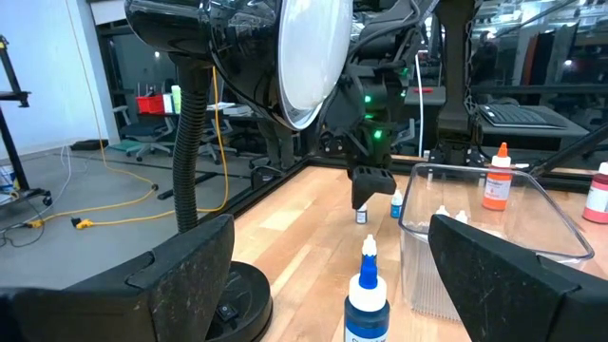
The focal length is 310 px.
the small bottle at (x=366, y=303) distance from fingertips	13.2 cm
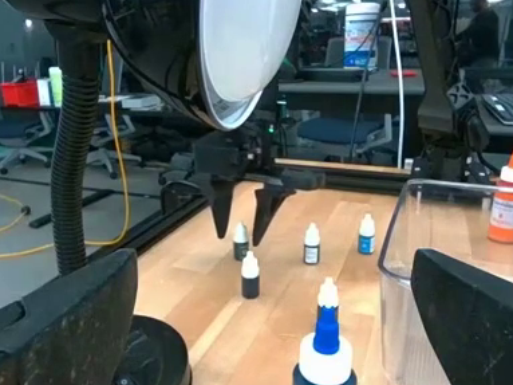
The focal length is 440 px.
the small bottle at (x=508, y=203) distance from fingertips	42.8 cm
